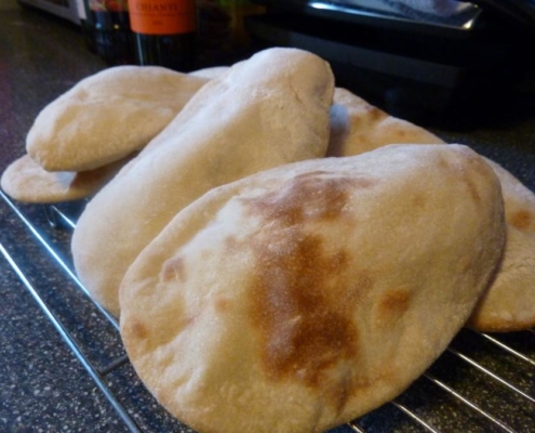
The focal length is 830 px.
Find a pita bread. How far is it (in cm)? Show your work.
Pixel: (204, 157)
Edges: (75, 263), (325, 62)
Size in pixels = √((325 − 75)² + (263 − 62)²) = 321 px
Real size ≈ 15.5 cm
Depth = focal length × real size / size in pixels = 830 × 15.5 / 321 = 40.1 cm
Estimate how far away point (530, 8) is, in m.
0.491
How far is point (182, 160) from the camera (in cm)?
38.8
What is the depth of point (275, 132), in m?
0.404
